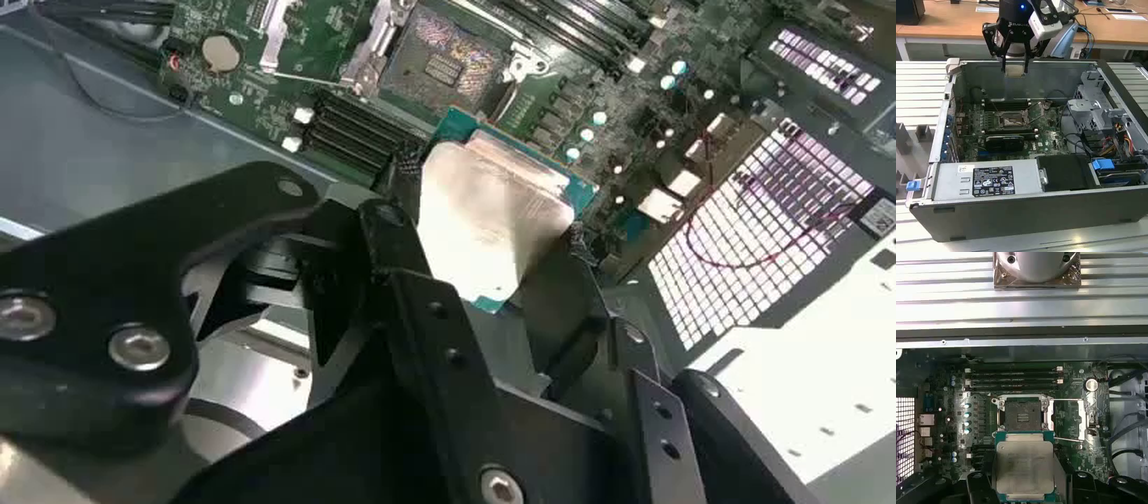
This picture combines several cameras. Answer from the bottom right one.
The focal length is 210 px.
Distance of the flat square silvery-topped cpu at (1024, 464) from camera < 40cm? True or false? True.
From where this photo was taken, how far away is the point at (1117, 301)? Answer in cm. 38.8cm.
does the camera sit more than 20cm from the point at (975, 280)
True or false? True.
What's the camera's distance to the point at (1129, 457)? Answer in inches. 14.0in.
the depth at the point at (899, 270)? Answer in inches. 14.8in.
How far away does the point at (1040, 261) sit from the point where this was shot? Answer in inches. 13.0in.
